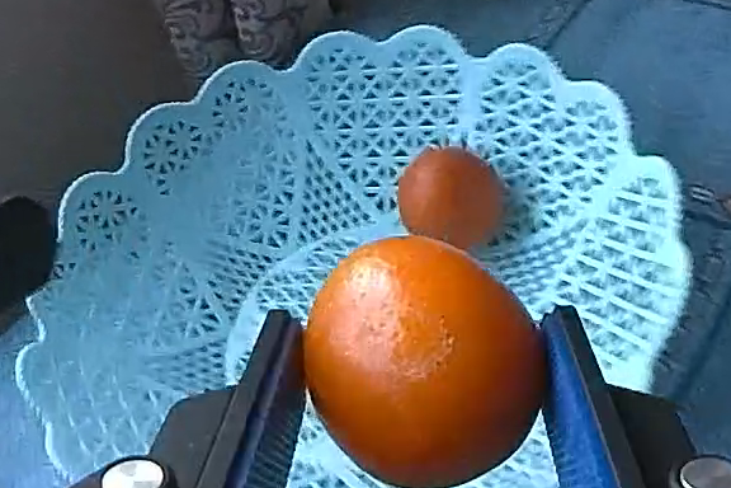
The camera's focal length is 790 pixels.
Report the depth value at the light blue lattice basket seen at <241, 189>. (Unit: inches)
12.4

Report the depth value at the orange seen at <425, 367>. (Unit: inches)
4.1

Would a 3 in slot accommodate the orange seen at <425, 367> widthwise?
Yes

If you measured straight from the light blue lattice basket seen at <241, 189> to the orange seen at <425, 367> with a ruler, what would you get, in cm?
22.5

